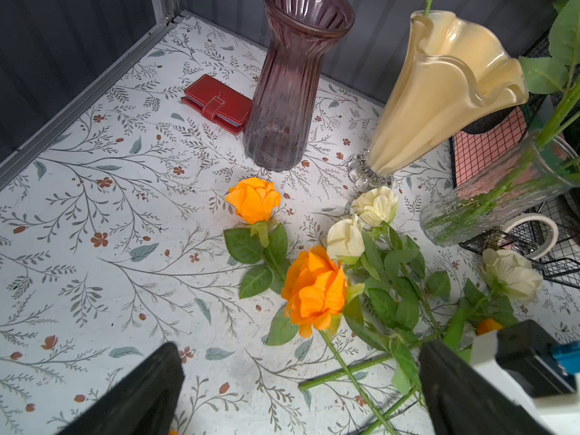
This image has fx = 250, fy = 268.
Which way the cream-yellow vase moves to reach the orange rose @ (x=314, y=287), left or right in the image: left.
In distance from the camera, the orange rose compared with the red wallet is closer.
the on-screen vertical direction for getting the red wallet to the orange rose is down
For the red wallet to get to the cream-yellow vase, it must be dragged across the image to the right.
